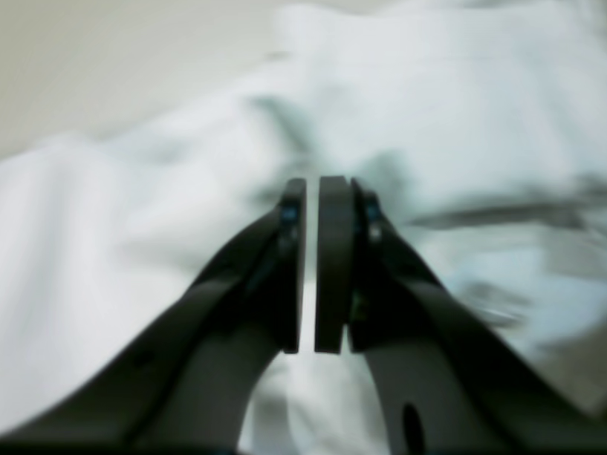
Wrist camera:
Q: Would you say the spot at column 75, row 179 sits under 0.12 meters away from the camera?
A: no
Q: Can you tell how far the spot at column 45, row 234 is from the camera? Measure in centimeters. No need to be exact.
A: 19 centimeters
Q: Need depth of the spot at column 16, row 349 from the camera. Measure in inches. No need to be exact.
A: 7 inches
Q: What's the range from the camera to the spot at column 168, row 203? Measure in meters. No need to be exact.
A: 0.20 meters
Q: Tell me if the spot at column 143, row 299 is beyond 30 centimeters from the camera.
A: no
